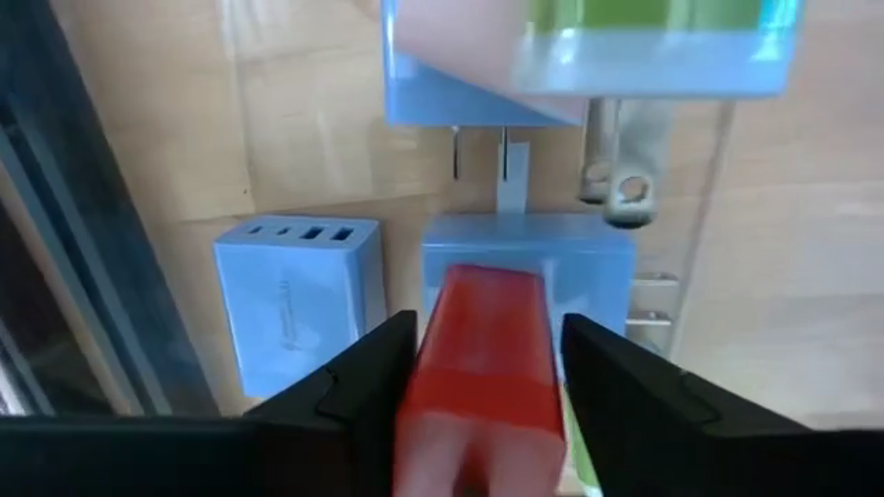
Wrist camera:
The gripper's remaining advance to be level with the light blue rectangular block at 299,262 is 23 millimeters.
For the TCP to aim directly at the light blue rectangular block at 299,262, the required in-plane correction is 52 millimeters left and 9 millimeters up.
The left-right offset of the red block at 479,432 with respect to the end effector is 4 millimeters left.
